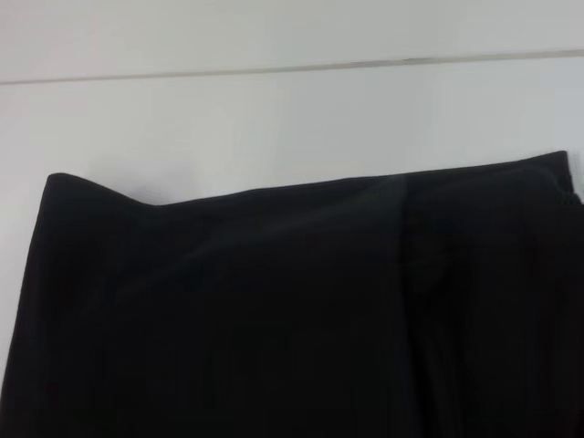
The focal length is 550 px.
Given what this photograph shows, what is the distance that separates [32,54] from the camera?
0.492 metres

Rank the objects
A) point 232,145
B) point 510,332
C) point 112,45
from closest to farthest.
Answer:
point 510,332
point 232,145
point 112,45

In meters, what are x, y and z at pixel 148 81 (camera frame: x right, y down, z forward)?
(-0.110, -0.102, 0.409)

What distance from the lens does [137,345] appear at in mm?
282

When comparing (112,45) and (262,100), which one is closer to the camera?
(262,100)

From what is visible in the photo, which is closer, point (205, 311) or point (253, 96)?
point (205, 311)

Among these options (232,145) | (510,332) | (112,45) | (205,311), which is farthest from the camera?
(112,45)

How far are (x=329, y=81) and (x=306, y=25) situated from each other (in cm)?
5.6

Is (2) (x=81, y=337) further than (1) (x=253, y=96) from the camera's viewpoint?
No

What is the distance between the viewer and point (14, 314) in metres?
0.352

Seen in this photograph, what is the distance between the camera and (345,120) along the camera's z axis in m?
0.319

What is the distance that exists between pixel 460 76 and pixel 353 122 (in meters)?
0.062

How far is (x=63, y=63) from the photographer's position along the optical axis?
464 mm

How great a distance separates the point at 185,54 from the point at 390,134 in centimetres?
18.3

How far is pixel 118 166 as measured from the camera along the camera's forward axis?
0.379m

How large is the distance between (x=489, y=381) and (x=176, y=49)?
31.6 centimetres

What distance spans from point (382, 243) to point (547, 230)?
2.85 inches

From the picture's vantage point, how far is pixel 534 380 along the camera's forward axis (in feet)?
0.726

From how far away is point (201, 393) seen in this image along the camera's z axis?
0.261m

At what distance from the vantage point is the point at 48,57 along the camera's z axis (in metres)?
0.478

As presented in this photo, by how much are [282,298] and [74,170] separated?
212mm

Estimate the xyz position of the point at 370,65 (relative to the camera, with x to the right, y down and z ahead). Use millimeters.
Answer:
(44, -93, 332)

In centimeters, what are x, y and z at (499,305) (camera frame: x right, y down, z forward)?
(8.7, 3.6, 23.9)
